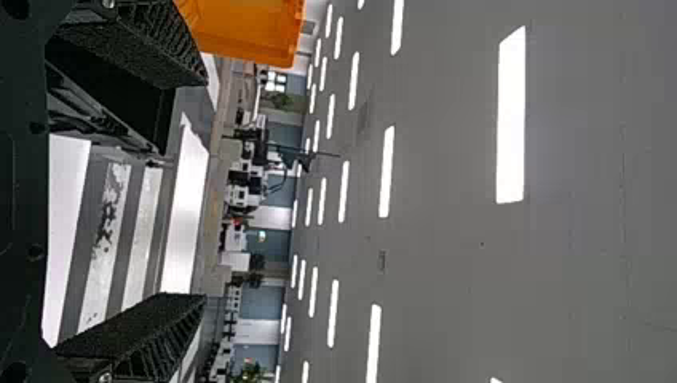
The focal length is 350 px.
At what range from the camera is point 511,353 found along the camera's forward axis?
85.31 inches

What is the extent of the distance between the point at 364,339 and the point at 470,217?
284.4cm

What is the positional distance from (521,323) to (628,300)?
692 mm

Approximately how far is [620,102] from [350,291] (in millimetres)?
4792

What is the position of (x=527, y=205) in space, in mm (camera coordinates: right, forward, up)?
(1203, 2194, -97)

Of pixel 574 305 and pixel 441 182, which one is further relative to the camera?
pixel 441 182

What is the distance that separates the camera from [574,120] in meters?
1.929

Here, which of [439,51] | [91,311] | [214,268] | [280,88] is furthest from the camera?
[280,88]

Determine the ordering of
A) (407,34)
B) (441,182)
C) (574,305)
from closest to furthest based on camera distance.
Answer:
(574,305) < (441,182) < (407,34)

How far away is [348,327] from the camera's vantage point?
5.597 m

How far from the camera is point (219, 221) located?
7.637 meters

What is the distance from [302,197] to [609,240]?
1110.9cm

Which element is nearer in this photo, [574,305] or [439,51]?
[574,305]

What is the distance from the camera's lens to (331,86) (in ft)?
31.765

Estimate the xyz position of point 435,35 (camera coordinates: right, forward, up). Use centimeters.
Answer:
(109.2, 390.6, 174.9)

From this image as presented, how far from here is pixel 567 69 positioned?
2.016 m

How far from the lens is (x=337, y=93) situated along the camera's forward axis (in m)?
8.700

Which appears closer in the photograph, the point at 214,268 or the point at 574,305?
the point at 574,305

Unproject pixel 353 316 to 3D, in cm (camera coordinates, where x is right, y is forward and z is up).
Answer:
(23.6, 543.6, -199.8)

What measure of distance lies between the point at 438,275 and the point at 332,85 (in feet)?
23.964

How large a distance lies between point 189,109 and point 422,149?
2957 millimetres

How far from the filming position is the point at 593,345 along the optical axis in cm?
166.4

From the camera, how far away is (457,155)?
3118 millimetres
